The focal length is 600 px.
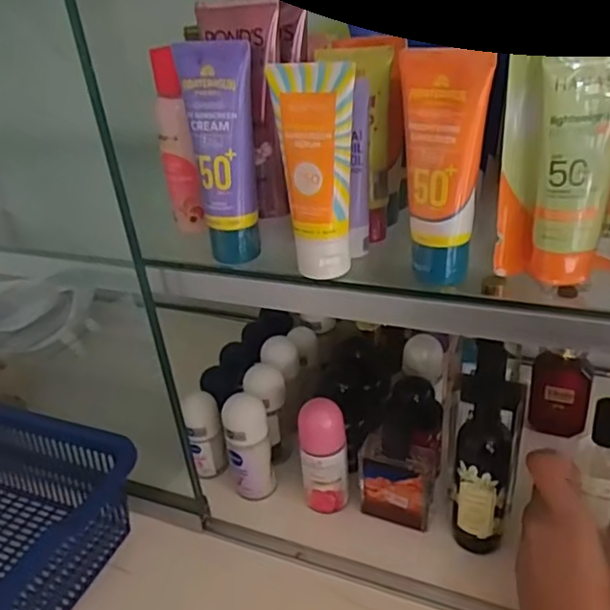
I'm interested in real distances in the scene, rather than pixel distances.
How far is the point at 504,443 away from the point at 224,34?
1.126 ft

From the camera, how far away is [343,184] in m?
0.355

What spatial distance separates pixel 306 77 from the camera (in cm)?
33.7

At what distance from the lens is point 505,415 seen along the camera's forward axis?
47.1 centimetres

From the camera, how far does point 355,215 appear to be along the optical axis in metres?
0.391

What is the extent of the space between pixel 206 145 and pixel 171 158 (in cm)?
6.8

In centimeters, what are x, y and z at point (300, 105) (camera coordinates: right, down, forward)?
(-0.2, -11.3, 34.1)

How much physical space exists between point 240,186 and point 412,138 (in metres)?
0.117

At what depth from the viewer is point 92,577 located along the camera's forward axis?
480 mm

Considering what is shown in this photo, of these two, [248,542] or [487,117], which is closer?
[487,117]

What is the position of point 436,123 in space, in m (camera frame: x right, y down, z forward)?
(0.070, -0.097, 0.323)

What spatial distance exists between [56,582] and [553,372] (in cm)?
45.6

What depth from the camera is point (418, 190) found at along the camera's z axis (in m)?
0.338

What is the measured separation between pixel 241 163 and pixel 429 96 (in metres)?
0.125

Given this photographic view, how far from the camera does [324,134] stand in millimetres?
341

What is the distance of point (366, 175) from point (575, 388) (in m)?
0.318

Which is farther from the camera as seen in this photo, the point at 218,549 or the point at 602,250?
the point at 218,549

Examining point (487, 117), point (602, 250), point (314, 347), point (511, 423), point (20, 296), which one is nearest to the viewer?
point (487, 117)

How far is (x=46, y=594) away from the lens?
436 millimetres

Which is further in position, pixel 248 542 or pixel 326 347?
pixel 326 347

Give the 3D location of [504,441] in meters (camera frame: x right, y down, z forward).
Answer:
(0.146, 0.100, 0.444)

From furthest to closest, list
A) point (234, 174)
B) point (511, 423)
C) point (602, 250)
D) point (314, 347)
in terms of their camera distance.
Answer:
1. point (314, 347)
2. point (511, 423)
3. point (234, 174)
4. point (602, 250)

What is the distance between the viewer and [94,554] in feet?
1.553
